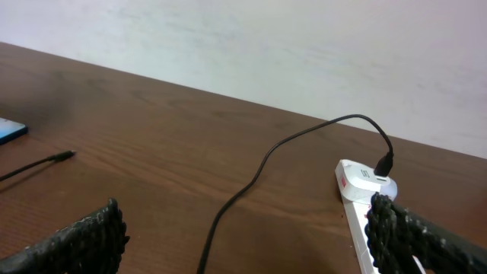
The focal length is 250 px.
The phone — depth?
36.1 centimetres

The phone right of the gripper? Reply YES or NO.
NO

